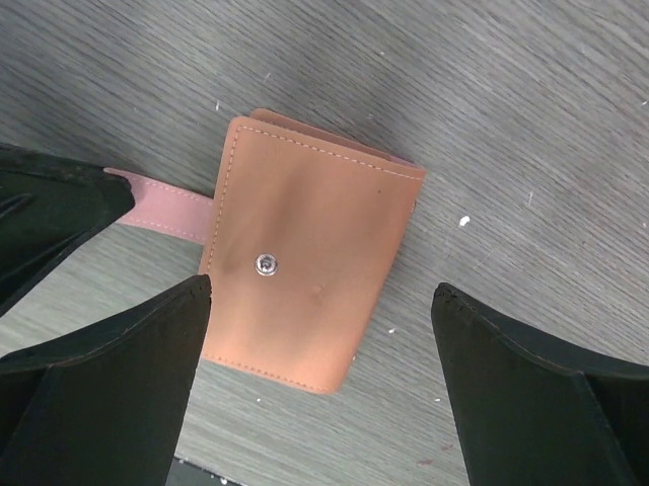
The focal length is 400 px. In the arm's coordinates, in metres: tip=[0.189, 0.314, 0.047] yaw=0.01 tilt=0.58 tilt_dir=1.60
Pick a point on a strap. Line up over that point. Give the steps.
Strap: pixel (167, 210)
Going straight down, the gripper lands at: (319, 281)
Error right in the image ≈ -0.065 m
Error up in the image ≈ 0.025 m
Image right, in the arm's axes = (cos(yaw), sin(yaw)) = (cos(0.01), sin(0.01)) = (1.000, 0.010)
Image up, in the arm's axes = (-sin(yaw), cos(yaw)) = (-0.010, 1.000)
Move = error right × image right + error up × image up = -0.065 × (1.000, 0.010) + 0.025 × (-0.010, 1.000) = (-0.065, 0.024) m
Target = tip + move = (0.189, 0.314) + (-0.065, 0.024) = (0.124, 0.338) m
Length of the move = √((-0.065)² + 0.024²) = 0.069 m
Lined up before the move (within 0.02 m)? 0.069 ≥ 0.02, so no
